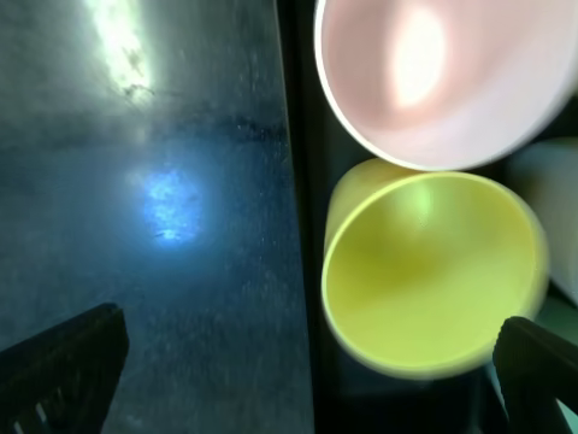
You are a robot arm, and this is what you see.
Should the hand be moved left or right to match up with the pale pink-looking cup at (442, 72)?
The pale pink-looking cup at (442, 72)? right.
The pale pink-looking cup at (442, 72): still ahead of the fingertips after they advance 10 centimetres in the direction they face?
yes
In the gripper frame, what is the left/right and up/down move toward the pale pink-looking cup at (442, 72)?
Go 6.3 centimetres right and 5.4 centimetres up.
